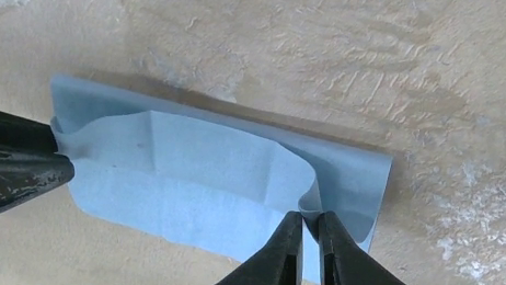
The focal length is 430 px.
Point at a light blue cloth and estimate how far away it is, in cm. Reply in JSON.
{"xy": [208, 180], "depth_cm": 17.1}
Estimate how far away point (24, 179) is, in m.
0.143
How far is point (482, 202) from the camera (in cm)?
15.9
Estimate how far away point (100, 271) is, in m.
0.208
